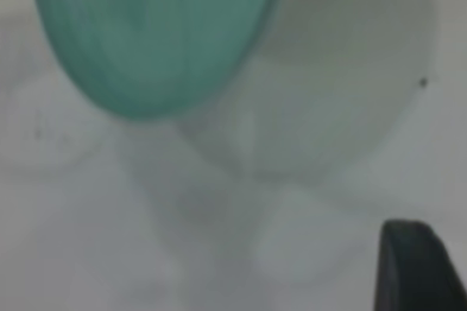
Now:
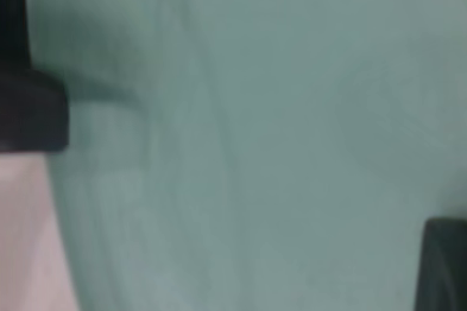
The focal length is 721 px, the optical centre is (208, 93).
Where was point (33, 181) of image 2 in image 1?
out of view
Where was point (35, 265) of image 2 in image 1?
out of view
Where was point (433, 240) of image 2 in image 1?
on the gripper
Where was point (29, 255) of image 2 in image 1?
out of view
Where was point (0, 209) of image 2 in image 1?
out of view
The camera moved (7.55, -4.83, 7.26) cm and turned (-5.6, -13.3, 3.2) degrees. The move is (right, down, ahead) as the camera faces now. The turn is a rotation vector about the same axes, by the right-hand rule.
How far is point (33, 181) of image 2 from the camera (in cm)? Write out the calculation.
In image 1: out of view, so can't triangulate
Estimated depth: about 53.5 cm
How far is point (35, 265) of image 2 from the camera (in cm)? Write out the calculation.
In image 1: out of view, so can't triangulate
Estimated depth: about 50.7 cm
